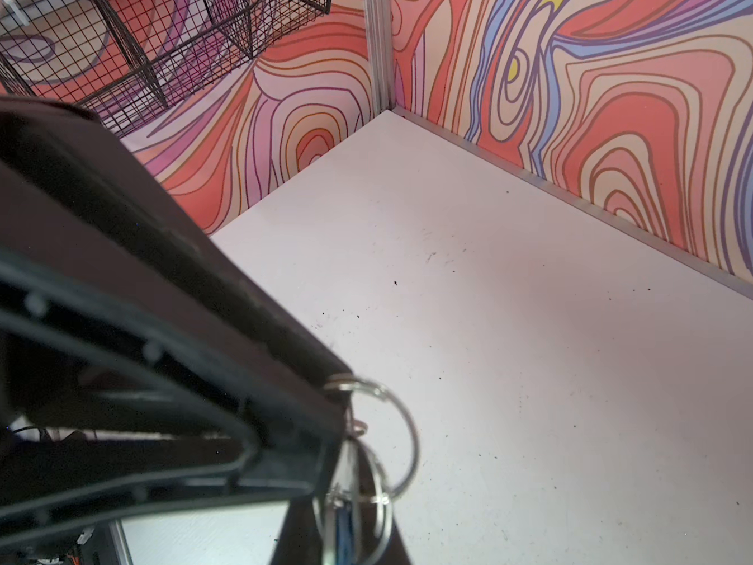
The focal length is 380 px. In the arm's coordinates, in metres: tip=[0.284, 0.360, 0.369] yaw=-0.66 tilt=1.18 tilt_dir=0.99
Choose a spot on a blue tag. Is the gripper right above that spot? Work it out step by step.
Blue tag: at (343, 540)
Going straight down, the gripper lands at: (394, 560)
Offset right in the picture ≈ 0.007 m, ignoring height (the point only appears left of the landing spot because of the viewpoint)
Offset up in the picture ≈ -0.016 m, ignoring height (the point only appears above the landing spot because of the viewpoint)
Picture right, in the arm's axes = (cos(yaw), sin(yaw)) = (cos(-0.66), sin(-0.66)) = (0.790, -0.613)
Picture up, in the arm's axes = (-sin(yaw), cos(yaw)) = (0.613, 0.790)
Move = offset right * picture right + offset up * picture up = 0.007 * (0.790, -0.613) + (-0.016) * (0.613, 0.790) = (-0.004, -0.017) m
Target = tip + move = (0.284, 0.360) + (-0.004, -0.017) = (0.280, 0.343) m
Length of the move = sqrt((-0.004)^2 + (-0.017)^2) = 0.017 m
Lined up (within 0.02 m)? 0.017 < 0.02, so yes
